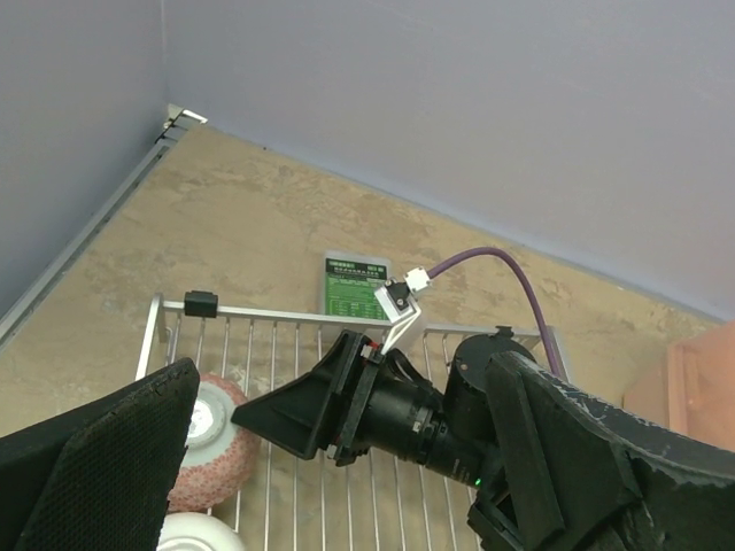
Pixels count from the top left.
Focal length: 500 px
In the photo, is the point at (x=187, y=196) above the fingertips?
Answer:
Yes.
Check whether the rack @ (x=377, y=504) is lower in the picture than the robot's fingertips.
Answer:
Yes.
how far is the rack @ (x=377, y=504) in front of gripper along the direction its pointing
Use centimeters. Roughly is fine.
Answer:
8 cm.
